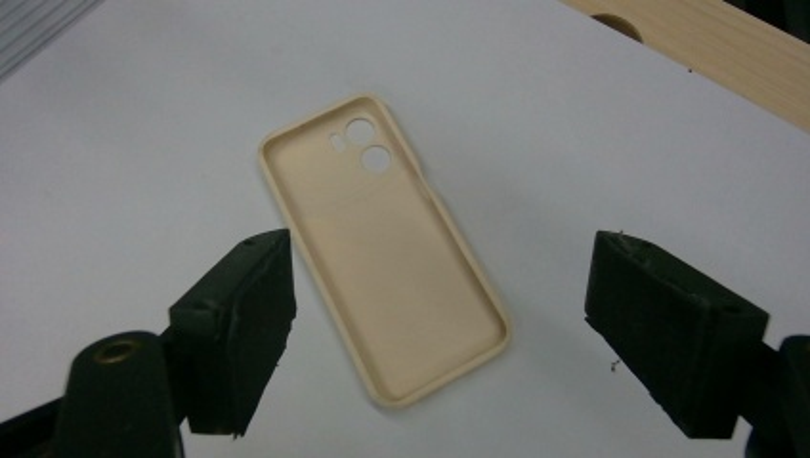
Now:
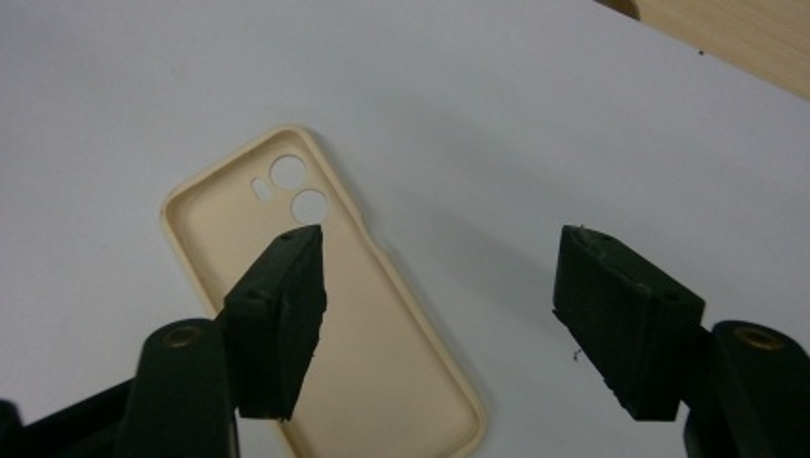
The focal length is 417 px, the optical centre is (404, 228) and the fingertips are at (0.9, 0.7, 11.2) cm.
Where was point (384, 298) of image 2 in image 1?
[432, 233]
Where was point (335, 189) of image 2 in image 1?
[397, 147]
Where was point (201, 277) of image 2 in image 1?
[288, 204]
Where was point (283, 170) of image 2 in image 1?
[356, 130]
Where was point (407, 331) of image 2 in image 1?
[449, 259]
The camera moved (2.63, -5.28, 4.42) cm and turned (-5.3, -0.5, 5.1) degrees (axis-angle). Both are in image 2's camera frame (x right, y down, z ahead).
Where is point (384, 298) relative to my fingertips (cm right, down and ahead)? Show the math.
In image 1: (432, 233)
Lens distortion: small
Corrected for the turn = (432, 233) rotated by (5.3, 0.5, -5.1) degrees = (434, 192)
Shift in y = 192 - 298 = -106 px
Pixels from centre = 192 - 228 = -36 px
Depth = (focal length · move down - pixels from centre · move ahead) / shift = (417 · (-5.28) - (-36) · 4.42) / (-106) = (-2201.76 - (-159.12)) / (-106) = -2042.64 / (-106) = 19.3 cm
Right of the camera = (x - centre x) · depth / focal length = (384 - 404) · 19.3 / 417 = -0.9 cm
Down from the camera = (y - centre y) · depth / focal length = (298 - 228) · 19.3 / 417 = 3.2 cm
From the fingertips = (right, down, depth) - fingertips = (-0.9, 3.2, 19.3) - (0.9, 0.7, 11.2) = (-1.8, 2.5, 8.1) cm
Would the fingertips close on that exact spot? no
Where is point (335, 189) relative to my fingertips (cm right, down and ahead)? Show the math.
In image 1: (397, 147)
Lens distortion: small
Corrected for the turn = (397, 147) rotated by (5.3, 0.5, -5.1) degrees = (391, 107)
Shift in y = 107 - 189 = -82 px
Pixels from centre = 107 - 228 = -121 px
Depth = (focal length · move down - pixels from centre · move ahead) / shift = (417 · (-5.28) - (-121) · 4.42) / (-82) = (-2201.76 - (-534.82)) / (-82) = -1666.94 / (-82) = 20.3 cm
Right of the camera = (x - centre x) · depth / focal length = (335 - 404) · 20.3 / 417 = -3.4 cm
Down from the camera = (y - centre y) · depth / focal length = (189 - 228) · 20.3 / 417 = -1.9 cm
From the fingertips = (right, down, depth) - fingertips = (-3.4, -1.9, 20.3) - (0.9, 0.7, 11.2) = (-4.3, -2.6, 9.1) cm
Would the fingertips close on that exact spot? no
